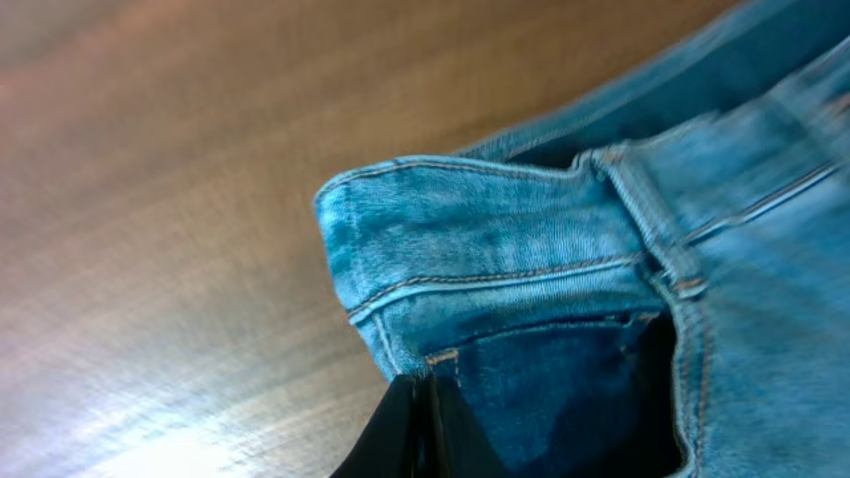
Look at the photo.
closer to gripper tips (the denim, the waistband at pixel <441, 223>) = waistband
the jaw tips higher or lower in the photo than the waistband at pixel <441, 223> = lower
